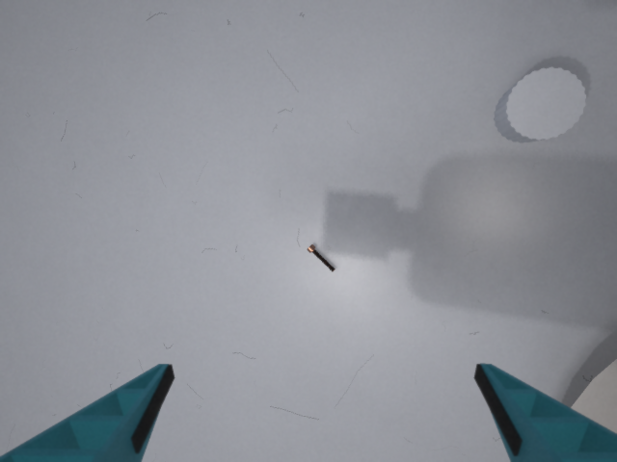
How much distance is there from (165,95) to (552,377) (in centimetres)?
26.2

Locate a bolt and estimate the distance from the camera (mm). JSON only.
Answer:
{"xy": [320, 257], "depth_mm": 205}

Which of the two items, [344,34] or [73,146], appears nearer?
[344,34]

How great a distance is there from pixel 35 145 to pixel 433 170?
270 mm

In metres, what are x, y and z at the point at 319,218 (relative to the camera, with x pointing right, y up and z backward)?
(0.006, 0.007, -0.205)

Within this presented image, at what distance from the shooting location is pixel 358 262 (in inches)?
7.98

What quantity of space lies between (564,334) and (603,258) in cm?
4.0

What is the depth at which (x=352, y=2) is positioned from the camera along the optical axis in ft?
0.587

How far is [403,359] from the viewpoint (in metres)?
0.205

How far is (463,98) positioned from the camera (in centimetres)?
17.2

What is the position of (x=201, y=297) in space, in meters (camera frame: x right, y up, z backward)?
(-0.070, -0.044, -0.240)

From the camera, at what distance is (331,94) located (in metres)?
0.190

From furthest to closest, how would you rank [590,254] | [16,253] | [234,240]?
[16,253] → [234,240] → [590,254]

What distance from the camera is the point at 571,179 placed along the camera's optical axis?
165 millimetres

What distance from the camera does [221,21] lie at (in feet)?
0.660

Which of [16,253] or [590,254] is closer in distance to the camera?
[590,254]

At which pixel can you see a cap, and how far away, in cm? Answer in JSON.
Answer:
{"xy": [540, 106], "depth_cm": 13.8}

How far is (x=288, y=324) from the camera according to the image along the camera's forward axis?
0.224 meters

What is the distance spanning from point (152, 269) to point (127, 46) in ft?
0.460
